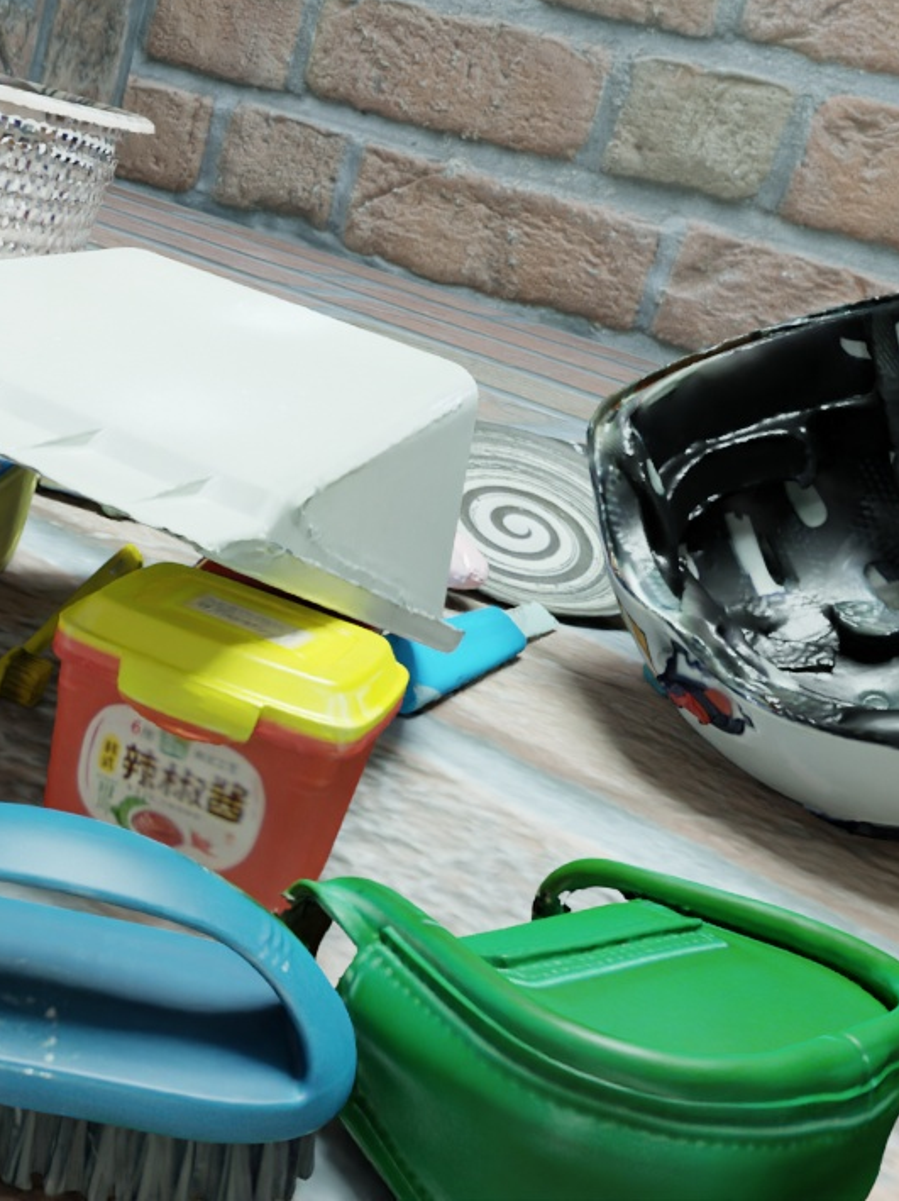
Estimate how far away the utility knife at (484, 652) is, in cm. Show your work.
Opposite edges: (408, 679), (558, 622)
True size across the view ~ 7.4 cm
Size in the image = sqrt((558 - 408)**2 + (679 - 622)**2) = 160 px
Focal length ~ 1550 px
Depth = focal length * true size / size in the image = 1550 * 7.4 / 160 = 71.7 cm
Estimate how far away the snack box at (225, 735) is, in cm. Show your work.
Opposite edges: (51, 643), (359, 785)
True size across the view ~ 9.7 cm
Size in the image = sqrt((359 - 51)**2 + (785 - 643)**2) = 339 px
Depth = focal length * true size / size in the image = 1550 * 9.7 / 339 = 44.4 cm
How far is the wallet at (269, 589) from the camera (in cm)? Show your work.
Opposite edges: (195, 564), (383, 631)
True size across the view ~ 9.0 cm
Size in the image = sqrt((383 - 195)**2 + (631 - 564)**2) = 200 px
Depth = focal length * true size / size in the image = 1550 * 9.0 / 200 = 69.8 cm
